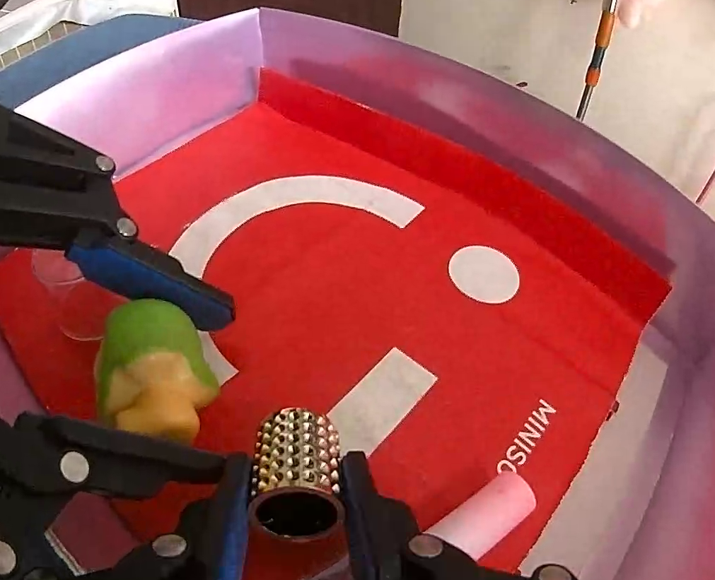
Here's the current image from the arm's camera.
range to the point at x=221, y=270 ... 0.18 m
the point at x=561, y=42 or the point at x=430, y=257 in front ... the point at x=430, y=257
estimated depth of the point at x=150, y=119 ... 0.21 m
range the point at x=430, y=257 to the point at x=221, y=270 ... 0.09 m
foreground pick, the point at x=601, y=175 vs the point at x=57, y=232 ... the point at x=57, y=232
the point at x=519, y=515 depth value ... 0.11 m
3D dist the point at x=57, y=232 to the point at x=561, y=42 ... 1.29 m
